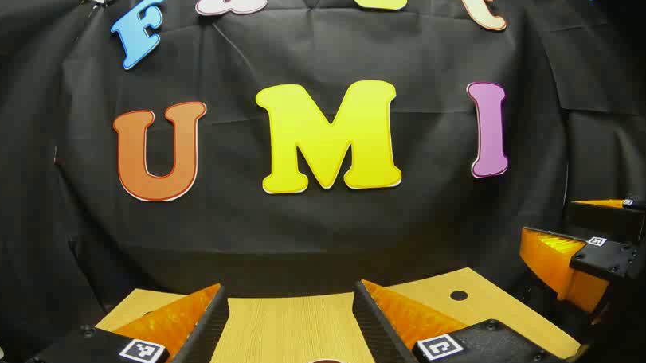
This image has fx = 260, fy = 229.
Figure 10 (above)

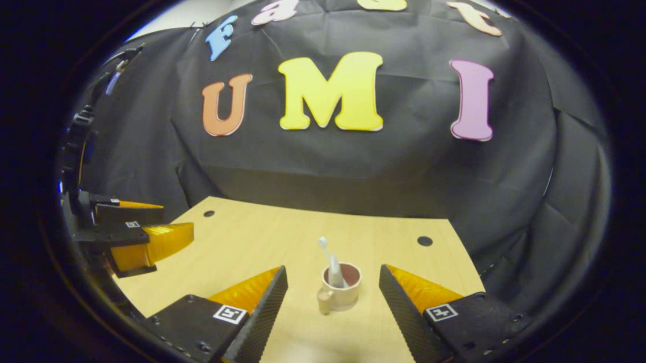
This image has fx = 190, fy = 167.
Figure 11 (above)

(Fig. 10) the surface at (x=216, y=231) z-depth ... 600 millimetres
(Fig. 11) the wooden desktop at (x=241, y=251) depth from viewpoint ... 480 millimetres
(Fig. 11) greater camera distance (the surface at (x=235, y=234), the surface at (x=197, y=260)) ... The surface at (x=235, y=234)
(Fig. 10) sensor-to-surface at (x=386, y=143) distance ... 621 millimetres
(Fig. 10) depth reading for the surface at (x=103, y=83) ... 525 millimetres
